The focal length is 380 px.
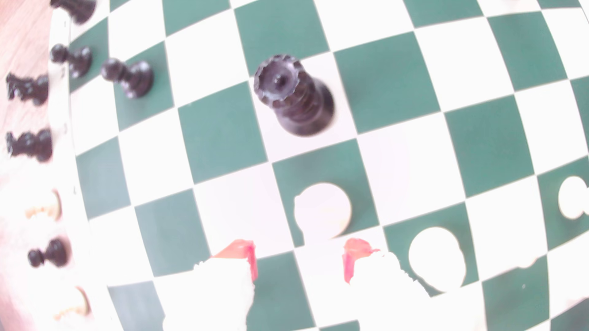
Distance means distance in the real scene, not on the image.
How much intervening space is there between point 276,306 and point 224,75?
106 millimetres

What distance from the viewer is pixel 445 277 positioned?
0.393ft

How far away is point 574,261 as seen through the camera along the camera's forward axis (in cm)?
13.6

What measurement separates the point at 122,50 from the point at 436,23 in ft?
0.521

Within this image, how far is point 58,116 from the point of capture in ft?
0.590

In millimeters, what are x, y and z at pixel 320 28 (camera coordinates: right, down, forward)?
(5, -64, 155)

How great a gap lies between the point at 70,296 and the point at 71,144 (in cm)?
9.5

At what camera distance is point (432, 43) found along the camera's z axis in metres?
0.148

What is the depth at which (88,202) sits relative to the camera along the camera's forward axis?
0.575ft

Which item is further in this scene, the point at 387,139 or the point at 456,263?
the point at 387,139

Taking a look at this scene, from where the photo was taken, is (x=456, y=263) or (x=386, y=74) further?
(x=386, y=74)

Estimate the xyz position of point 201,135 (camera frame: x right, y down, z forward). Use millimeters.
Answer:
(-48, -17, 164)

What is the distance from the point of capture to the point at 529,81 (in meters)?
0.140

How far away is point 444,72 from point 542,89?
5.1cm

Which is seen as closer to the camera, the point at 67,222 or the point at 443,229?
the point at 443,229

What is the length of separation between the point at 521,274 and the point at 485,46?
10.6cm

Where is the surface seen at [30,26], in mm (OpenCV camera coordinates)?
(-224, -118, 190)

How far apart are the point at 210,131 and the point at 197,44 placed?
0.044m

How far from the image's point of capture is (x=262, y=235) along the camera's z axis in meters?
0.160

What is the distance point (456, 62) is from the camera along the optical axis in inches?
5.76

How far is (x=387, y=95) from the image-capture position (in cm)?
15.1
